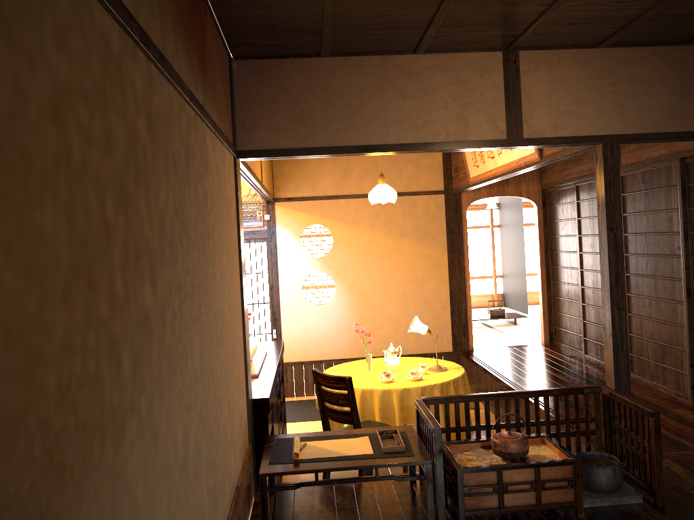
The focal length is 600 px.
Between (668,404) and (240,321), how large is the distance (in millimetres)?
3653

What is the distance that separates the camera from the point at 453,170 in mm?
7560

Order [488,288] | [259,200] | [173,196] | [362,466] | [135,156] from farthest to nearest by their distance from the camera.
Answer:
[488,288] → [259,200] → [362,466] → [173,196] → [135,156]

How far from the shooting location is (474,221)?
16.2 metres

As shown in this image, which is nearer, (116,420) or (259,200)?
(116,420)

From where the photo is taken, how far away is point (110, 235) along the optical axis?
49.4 inches

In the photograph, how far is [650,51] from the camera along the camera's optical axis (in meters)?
3.77

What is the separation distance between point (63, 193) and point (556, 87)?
3.36 meters

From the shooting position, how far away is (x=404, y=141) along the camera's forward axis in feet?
12.0

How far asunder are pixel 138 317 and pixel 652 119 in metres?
3.50

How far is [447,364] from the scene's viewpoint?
224 inches

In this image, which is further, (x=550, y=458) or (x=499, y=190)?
(x=499, y=190)

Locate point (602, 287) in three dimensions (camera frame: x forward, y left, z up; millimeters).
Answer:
(3835, -1629, -286)

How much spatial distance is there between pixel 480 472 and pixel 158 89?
94.9 inches

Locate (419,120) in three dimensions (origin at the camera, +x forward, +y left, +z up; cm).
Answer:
(367, -44, 75)

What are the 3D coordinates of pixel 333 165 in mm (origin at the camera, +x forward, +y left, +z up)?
(7526, 174, 967)

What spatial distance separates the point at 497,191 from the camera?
25.1 feet

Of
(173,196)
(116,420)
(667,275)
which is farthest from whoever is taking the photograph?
(667,275)

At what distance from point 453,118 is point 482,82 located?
29 cm

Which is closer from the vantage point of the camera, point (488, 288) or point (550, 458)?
point (550, 458)

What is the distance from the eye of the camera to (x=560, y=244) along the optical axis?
24.2 ft

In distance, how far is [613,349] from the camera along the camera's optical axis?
12.3 ft

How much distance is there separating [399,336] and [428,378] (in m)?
2.40
